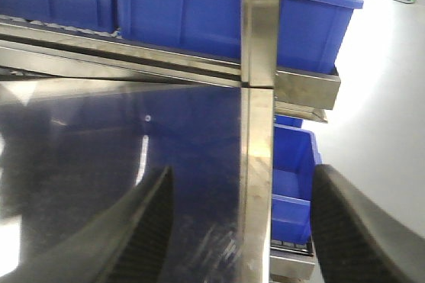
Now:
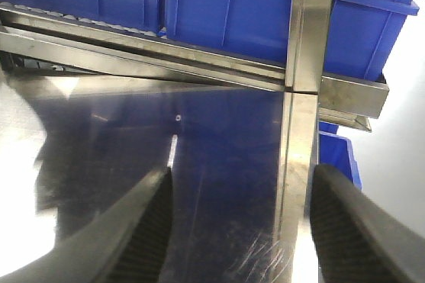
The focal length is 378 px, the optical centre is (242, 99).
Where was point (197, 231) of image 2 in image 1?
hidden
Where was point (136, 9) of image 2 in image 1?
[89, 10]
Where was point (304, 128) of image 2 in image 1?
[261, 122]
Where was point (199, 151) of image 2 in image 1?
[154, 149]
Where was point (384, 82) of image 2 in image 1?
[336, 75]
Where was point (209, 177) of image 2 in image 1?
hidden
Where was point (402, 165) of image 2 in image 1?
[365, 154]
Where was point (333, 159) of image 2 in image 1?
[298, 151]
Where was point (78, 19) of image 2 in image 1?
[29, 21]
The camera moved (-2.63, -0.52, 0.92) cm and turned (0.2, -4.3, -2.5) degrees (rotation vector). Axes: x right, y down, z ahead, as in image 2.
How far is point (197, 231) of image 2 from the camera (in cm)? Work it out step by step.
In image 1: hidden, so can't triangulate
Depth by eye ≈ 41.1 cm
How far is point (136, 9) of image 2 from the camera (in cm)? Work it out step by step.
In image 1: (89, 10)
Lens distortion: small
Without the rotation = (89, 10) rotated by (-0.2, 4.3, 2.5) degrees = (125, 8)
Parallax in x = 125 − 136 = -11 px
Pixels from centre = 125 − 242 = -117 px
Depth = (focal length × move right − pixels from centre × move ahead) ÷ parallax = (378 × (-2.63) − (-117) × 0.92) ÷ (-11) = (-994.14 − (-107.64)) ÷ (-11) = -886.5 ÷ (-11) = 80.6 cm
